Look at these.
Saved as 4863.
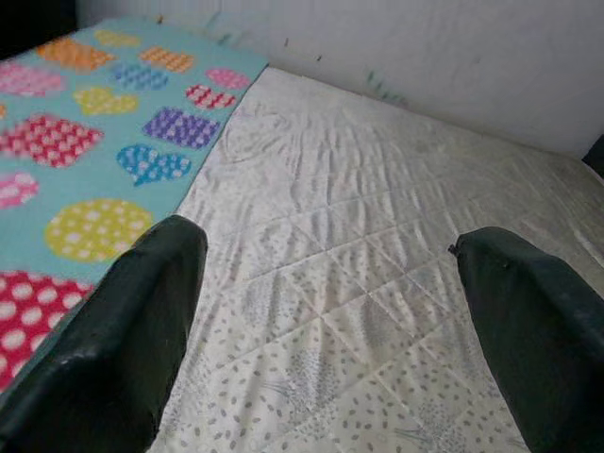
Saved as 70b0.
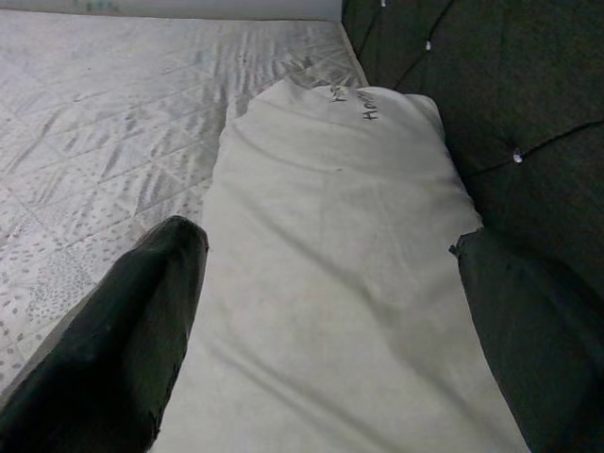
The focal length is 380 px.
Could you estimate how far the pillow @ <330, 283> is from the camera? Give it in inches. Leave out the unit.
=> 11.6
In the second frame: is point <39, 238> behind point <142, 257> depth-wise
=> Yes
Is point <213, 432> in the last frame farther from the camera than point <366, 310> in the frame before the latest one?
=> No
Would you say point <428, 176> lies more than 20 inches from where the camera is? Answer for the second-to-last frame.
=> Yes
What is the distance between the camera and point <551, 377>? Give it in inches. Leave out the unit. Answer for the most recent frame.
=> 2.6
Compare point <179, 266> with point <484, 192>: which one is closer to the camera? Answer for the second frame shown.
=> point <179, 266>
